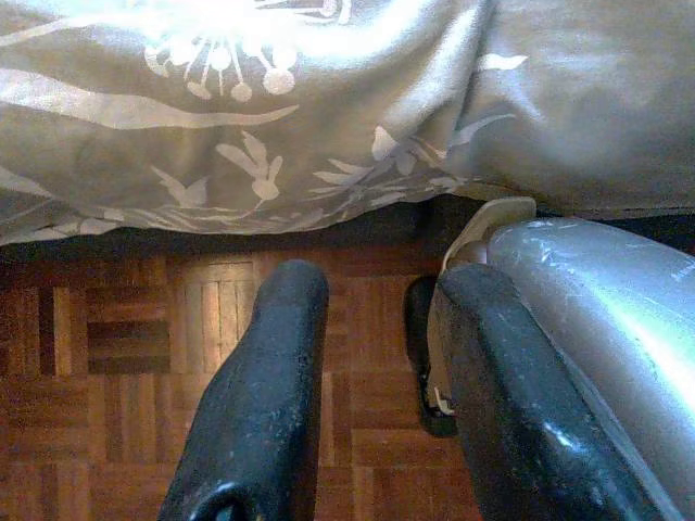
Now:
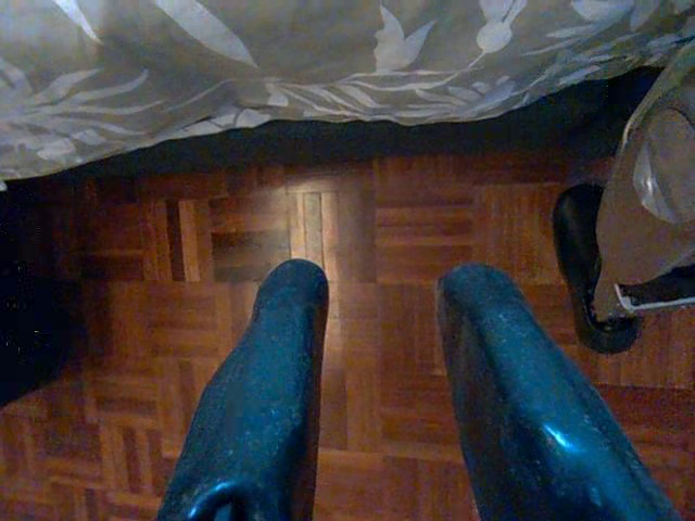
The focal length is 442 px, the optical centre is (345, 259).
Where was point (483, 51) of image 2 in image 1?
[262, 198]
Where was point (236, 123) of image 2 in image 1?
[80, 230]
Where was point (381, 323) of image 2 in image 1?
hidden
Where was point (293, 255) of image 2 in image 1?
[174, 345]
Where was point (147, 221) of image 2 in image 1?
[16, 311]
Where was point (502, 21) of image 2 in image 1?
[266, 179]
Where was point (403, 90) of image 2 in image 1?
[211, 220]
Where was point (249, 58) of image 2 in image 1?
[49, 193]
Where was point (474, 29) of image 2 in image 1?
[246, 183]
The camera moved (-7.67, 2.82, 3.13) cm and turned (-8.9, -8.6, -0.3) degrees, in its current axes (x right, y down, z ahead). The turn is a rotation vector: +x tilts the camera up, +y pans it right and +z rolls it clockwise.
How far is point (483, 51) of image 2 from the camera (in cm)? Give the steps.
In image 1: (262, 198)
Lens distortion: small
Corrected for the turn = (262, 198) rotated by (8.9, 8.6, 0.3) degrees = (328, 127)
Disparity in x = 328 − 483 = -155 px
Pixels from centre = 328 − 345 = -17 px
Depth = (focal length × move right − pixels from centre × move ahead) ÷ disparity = (442 × (-7.67) − (-17) × 3.13) ÷ (-155) = (-3390.14 − (-53.21)) ÷ (-155) = -3336.93 ÷ (-155) = 21.5 cm
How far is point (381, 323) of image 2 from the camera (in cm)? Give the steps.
In image 1: hidden, so can't triangulate
Estimated depth ≈ 65.5 cm
